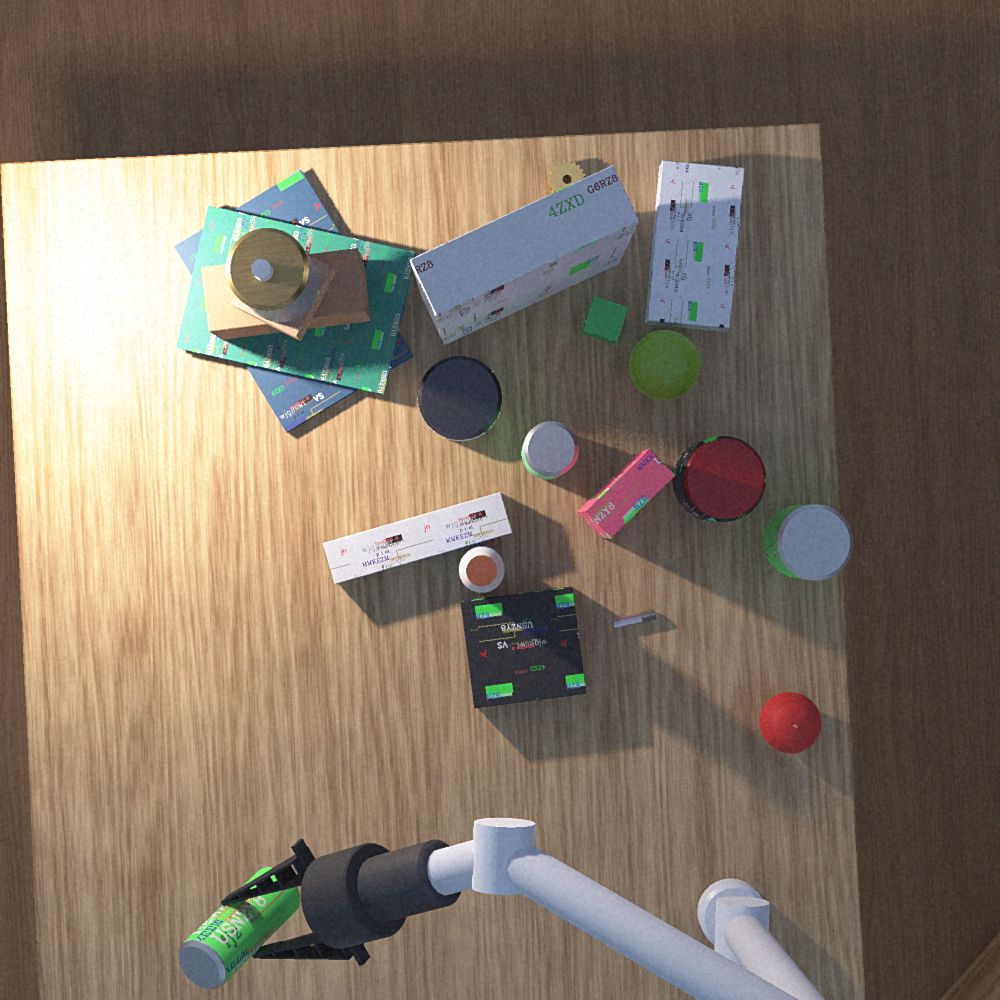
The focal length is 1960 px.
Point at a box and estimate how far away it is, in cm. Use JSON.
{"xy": [523, 647], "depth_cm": 196.7}
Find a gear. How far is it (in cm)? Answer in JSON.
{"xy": [562, 173], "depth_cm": 199.2}
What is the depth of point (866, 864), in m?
2.927
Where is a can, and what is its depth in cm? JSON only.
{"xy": [286, 278], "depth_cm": 174.1}
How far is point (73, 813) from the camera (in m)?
1.998
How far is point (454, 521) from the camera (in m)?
1.966
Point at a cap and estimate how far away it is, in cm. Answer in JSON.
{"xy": [262, 269], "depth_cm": 172.0}
